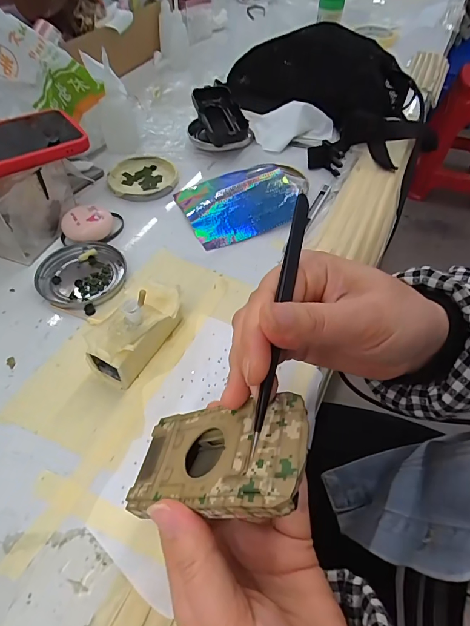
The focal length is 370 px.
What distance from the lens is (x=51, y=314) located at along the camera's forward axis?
323 mm

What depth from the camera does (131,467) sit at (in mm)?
247

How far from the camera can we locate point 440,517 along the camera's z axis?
0.246 m

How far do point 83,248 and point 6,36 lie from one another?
227mm

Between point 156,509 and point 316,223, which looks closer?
point 156,509

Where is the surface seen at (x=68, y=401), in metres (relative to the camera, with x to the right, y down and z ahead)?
(-0.122, 0.065, 0.275)

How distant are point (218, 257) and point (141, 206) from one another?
0.121 m

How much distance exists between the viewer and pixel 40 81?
0.401 meters

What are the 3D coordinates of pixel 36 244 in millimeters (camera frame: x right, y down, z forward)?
(-195, -67, 366)

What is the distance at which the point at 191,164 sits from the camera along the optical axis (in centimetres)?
48.5

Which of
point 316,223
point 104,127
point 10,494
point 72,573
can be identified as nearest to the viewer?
point 72,573

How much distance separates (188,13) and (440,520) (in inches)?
36.79

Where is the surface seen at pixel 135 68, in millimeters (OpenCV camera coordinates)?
(-185, -456, 698)

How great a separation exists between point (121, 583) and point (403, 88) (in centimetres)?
62.9

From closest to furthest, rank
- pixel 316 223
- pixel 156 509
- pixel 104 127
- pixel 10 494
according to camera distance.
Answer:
pixel 156 509
pixel 10 494
pixel 316 223
pixel 104 127

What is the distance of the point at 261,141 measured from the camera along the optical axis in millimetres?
517

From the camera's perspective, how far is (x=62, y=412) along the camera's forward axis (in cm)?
26.9

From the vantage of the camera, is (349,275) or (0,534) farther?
(0,534)

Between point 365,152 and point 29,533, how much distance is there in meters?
0.535

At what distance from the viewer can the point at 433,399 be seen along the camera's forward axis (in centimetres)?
23.4

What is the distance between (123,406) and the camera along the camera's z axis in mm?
273

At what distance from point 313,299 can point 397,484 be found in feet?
0.746

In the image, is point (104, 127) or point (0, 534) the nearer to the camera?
point (0, 534)
